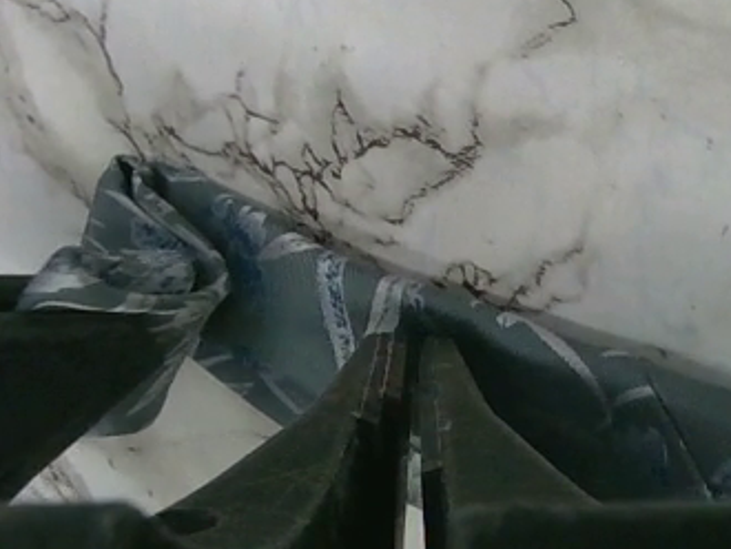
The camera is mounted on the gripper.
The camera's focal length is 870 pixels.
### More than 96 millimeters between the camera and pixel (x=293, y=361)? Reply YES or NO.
YES

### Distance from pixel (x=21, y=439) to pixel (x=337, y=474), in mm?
76 millimeters

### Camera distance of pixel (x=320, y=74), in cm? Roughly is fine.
16 centimeters

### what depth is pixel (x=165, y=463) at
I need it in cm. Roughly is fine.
22 centimeters

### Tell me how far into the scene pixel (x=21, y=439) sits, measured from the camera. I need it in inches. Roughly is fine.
6 inches

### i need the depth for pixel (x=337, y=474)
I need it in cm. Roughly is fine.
9 centimeters

